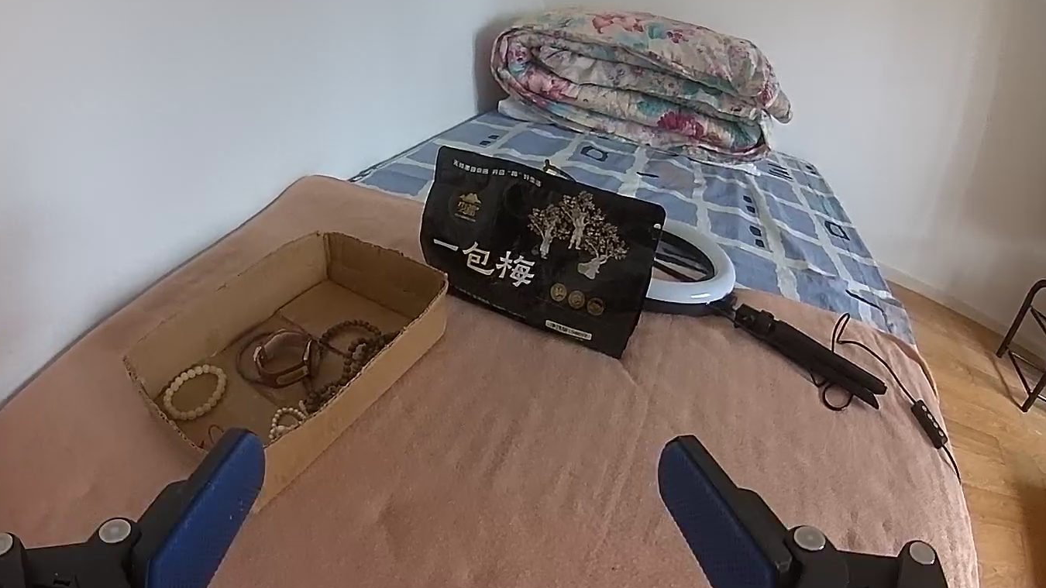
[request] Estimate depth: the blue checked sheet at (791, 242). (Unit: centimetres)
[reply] approx. 70 cm
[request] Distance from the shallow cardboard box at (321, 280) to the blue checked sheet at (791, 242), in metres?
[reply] approx. 0.78 m
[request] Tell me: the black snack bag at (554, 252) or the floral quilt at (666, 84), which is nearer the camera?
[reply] the black snack bag
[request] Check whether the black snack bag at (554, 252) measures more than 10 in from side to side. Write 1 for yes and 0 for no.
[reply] 0
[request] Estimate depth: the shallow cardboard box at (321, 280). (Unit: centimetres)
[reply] approx. 51 cm
